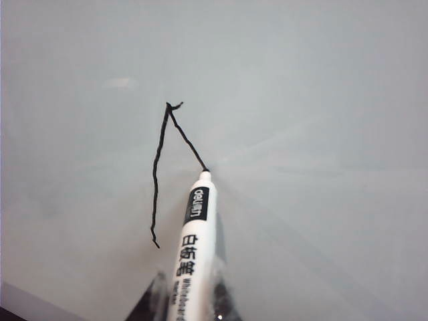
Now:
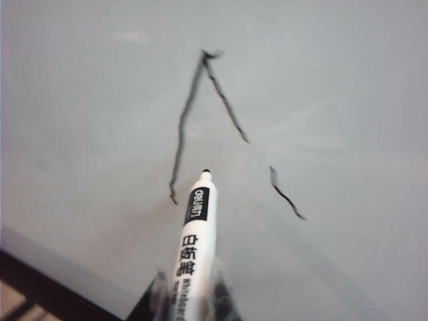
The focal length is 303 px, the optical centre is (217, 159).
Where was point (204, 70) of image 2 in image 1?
[169, 120]
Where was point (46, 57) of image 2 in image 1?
[27, 117]
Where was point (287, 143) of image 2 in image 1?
[253, 181]
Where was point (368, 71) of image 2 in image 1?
[312, 113]
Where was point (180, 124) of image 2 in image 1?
[154, 170]
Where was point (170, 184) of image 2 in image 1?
[151, 228]
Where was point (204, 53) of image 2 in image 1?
[168, 105]
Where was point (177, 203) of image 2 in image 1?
[159, 246]
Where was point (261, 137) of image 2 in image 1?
[228, 177]
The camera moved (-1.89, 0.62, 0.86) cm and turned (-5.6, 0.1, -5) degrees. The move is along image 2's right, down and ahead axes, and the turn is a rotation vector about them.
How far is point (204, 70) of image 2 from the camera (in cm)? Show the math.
In image 1: (169, 120)
Lens distortion: small
Without the rotation = (169, 120) rotated by (5.6, -0.1, 5) degrees = (173, 85)
Disparity in x = 173 - 204 = -31 px
Pixels from centre = 173 - 217 = -44 px
Depth = (focal length · move right - pixels from centre · move ahead) / disparity = (303 · (-1.89) - (-44) · 0.86) / (-31) = (-572.67 - (-37.84)) / (-31) = -534.83 / (-31) = 17.3 cm
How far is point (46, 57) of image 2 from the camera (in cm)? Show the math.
In image 1: (27, 117)
Lens distortion: small
Without the rotation = (27, 117) rotated by (5.6, -0.1, 5) degrees = (28, 69)
Disparity in x = 28 - 46 = -18 px
Pixels from centre = 28 - 217 = -189 px
Depth = (focal length · move right - pixels from centre · move ahead) / disparity = (303 · (-1.89) - (-189) · 0.86) / (-18) = (-572.67 - (-162.54)) / (-18) = -410.13 / (-18) = 22.8 cm
